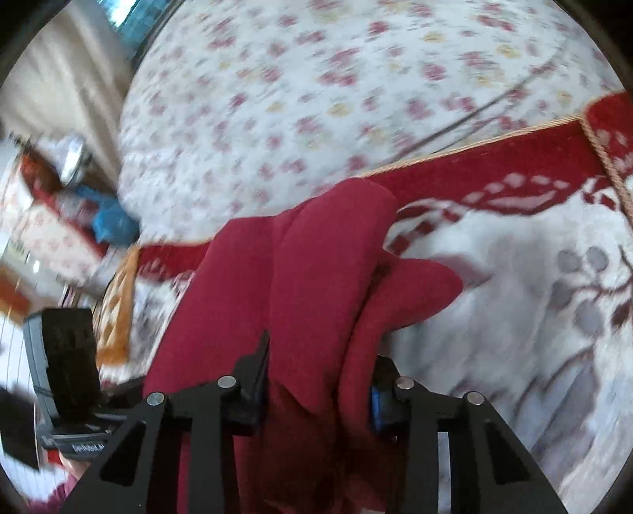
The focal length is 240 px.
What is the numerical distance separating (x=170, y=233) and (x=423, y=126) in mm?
692

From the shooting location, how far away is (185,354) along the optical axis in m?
0.139

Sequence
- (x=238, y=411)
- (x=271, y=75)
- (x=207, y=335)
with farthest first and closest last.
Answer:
(x=271, y=75) → (x=207, y=335) → (x=238, y=411)

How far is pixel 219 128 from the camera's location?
1.230 feet

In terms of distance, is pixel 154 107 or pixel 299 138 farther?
pixel 154 107

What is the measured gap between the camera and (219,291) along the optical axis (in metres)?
0.160

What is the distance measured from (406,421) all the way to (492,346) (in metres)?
0.101

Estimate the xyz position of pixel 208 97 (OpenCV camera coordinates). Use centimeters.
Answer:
(-19.6, -32.9, 33.9)

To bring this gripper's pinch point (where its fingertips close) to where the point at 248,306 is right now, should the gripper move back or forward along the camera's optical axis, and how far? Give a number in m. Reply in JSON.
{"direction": "forward", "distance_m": 0.020}

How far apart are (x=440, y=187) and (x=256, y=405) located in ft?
0.862

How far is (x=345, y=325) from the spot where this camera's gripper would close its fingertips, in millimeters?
28

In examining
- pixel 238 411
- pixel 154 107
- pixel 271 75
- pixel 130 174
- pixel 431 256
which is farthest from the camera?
pixel 130 174

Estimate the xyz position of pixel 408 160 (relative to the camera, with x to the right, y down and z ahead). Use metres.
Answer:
(0.127, -0.147, 0.278)

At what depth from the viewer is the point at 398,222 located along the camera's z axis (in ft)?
0.760

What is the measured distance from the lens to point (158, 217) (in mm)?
628

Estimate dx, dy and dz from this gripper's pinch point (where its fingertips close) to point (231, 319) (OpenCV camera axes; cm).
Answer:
(-5.2, -0.7, 1.7)

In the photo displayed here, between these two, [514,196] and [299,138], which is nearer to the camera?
[514,196]

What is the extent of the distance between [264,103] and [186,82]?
0.688 feet

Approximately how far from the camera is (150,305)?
52.8 centimetres

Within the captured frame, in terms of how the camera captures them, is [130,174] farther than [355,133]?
Yes

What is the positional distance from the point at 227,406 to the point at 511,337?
162 mm

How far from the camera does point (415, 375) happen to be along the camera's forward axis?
0.462ft

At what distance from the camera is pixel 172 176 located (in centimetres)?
52.6

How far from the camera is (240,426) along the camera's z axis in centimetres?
6.9

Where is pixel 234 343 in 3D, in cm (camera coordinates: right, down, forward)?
(-4.8, 4.4, 13.9)

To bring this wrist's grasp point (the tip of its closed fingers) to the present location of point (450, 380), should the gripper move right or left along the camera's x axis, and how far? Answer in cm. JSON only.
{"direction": "right", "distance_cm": 8.6}

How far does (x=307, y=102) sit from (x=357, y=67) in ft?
0.297
